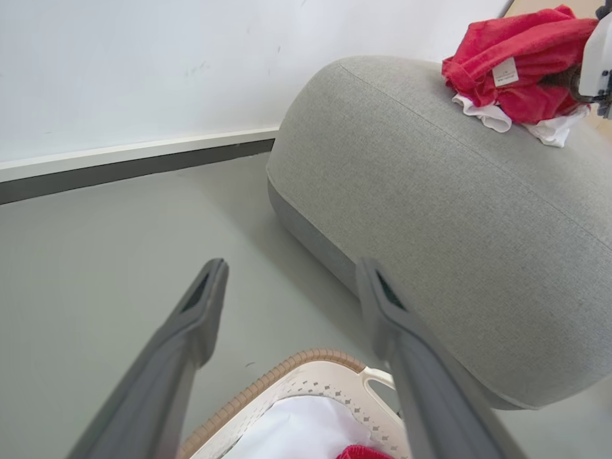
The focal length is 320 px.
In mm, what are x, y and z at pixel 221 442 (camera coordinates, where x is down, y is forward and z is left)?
(177, 249, 70)

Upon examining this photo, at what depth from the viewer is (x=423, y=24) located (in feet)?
3.262

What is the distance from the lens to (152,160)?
0.603 m

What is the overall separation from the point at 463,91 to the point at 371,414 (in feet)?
1.320

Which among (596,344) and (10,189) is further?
(10,189)

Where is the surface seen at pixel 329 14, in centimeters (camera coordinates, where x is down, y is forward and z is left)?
(-45.8, 69.2, -4.9)

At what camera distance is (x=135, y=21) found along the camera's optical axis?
43.3 centimetres

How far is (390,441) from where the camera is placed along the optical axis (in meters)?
0.316

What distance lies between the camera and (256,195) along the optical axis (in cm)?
71.1

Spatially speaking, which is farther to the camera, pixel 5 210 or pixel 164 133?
pixel 164 133

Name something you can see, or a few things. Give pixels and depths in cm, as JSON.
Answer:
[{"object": "white wall", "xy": [60, 71], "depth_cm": 40.1}, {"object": "large rounded grey woven-fabric seat", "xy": [488, 222], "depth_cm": 37.8}]

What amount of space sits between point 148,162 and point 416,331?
63.7 cm

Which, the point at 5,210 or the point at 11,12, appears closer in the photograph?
the point at 11,12

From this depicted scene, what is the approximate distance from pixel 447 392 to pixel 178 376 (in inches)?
2.20

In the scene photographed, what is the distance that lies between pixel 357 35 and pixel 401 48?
257 mm

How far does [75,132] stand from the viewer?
18.36 inches

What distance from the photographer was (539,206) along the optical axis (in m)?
0.364

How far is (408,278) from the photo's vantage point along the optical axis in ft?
1.470
